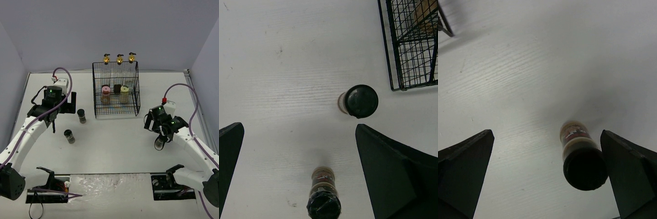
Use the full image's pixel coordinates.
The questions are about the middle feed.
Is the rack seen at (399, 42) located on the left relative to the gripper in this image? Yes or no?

no

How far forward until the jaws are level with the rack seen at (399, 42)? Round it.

about 18 centimetres

